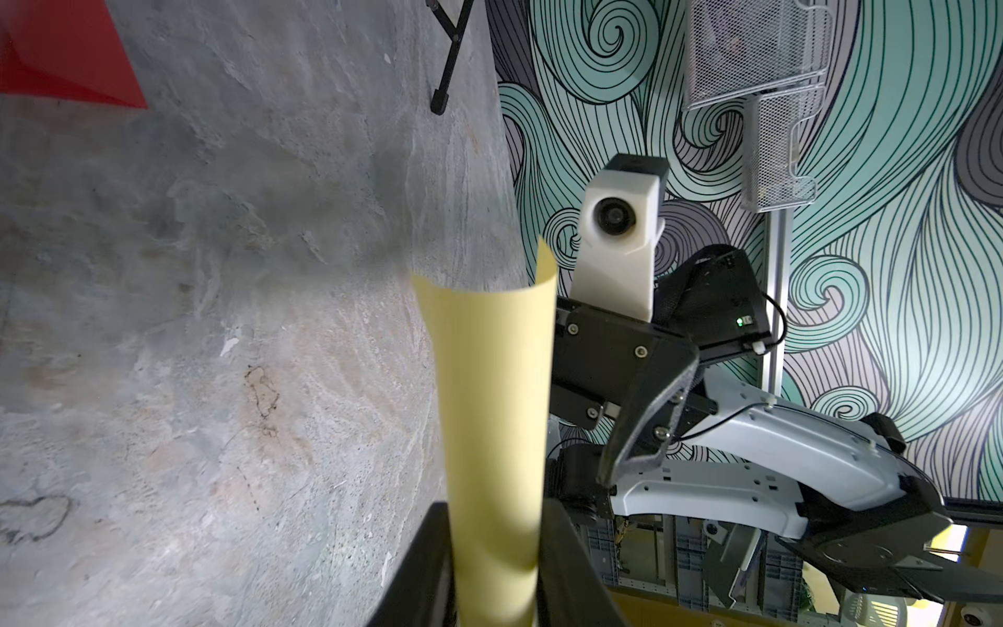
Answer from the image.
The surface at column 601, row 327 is eighteen centimetres above the table.
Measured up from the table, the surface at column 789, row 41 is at thirty-nine centimetres.
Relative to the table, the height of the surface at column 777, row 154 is thirty-eight centimetres.
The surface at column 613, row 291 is nineteen centimetres above the table.
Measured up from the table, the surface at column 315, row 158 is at zero centimetres.
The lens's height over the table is twenty-one centimetres.
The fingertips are sixteen centimetres off the table.
